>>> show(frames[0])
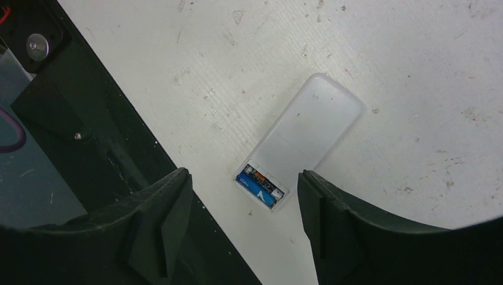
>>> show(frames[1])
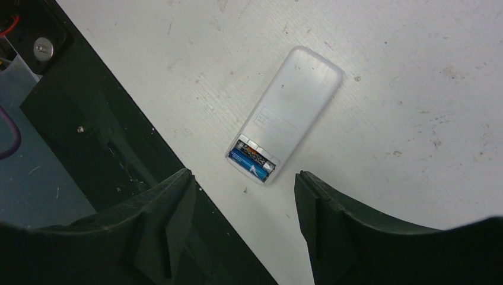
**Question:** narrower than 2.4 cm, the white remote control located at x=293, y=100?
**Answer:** no

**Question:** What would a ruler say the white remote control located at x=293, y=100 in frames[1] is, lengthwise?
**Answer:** approximately 13.1 cm

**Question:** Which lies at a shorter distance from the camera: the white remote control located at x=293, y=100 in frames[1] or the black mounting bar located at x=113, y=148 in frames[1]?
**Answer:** the white remote control

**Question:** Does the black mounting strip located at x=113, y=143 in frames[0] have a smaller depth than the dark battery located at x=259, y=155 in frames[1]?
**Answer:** no

